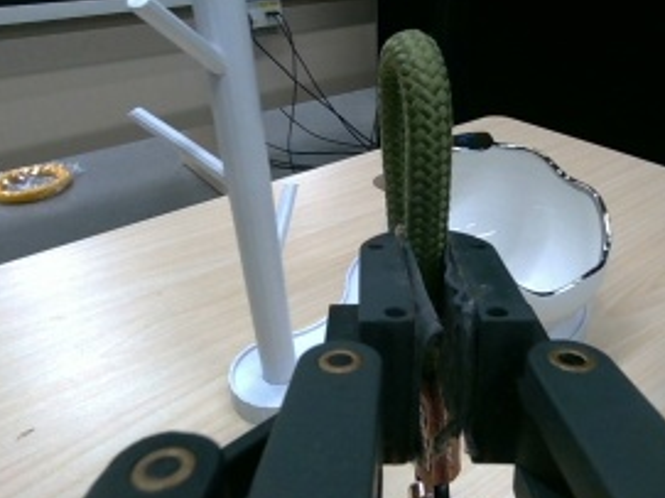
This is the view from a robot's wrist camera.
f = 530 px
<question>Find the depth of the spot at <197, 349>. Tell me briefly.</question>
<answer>Close to 0.35m.</answer>
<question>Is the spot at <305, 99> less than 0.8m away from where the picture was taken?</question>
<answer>No</answer>
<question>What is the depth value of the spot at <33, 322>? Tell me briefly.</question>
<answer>Looks like 0.38m.</answer>
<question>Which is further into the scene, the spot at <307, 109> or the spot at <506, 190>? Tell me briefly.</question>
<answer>The spot at <307, 109> is the farther one.</answer>
